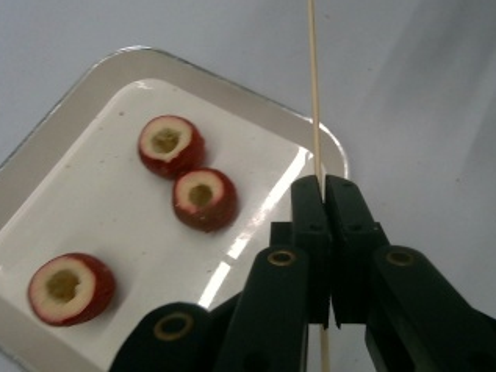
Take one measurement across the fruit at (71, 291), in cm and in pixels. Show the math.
Actual span ~ 2.8 cm
Opposite edges: (60, 257), (81, 321)
Span in pixels = sqrt((81 - 60)**2 + (321 - 257)**2) = 67 px
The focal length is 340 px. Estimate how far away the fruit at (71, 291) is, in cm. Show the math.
Distance = focal length * actual span / span in pixels = 340 * 2.8 / 67 = 14.2 cm
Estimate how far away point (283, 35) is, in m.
0.21
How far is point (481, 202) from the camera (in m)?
0.17
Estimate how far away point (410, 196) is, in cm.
16.9
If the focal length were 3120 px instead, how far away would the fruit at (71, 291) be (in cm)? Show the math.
Distance = focal length * actual span / span in pixels = 3120 * 2.8 / 67 = 130.4 cm
